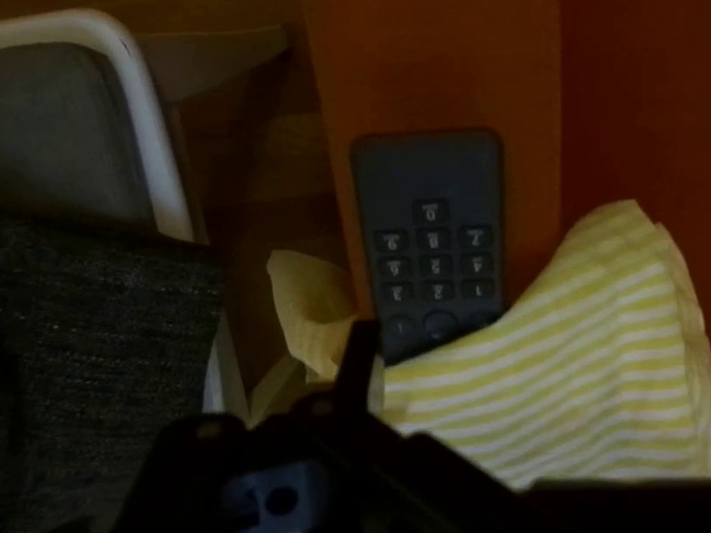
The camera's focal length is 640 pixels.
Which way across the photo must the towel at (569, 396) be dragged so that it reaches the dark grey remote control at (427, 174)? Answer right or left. Left.
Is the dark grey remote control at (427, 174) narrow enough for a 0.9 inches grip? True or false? False.
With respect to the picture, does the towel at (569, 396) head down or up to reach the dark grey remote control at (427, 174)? Up.
